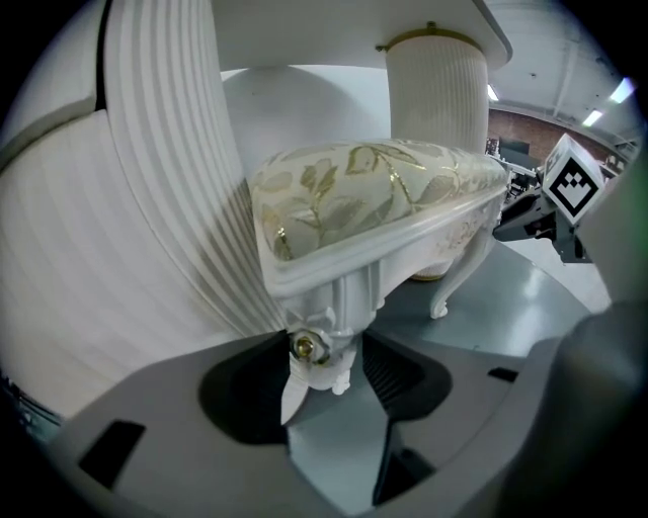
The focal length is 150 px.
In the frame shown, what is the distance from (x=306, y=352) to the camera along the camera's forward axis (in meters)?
0.07

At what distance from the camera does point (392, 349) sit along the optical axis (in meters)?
0.06
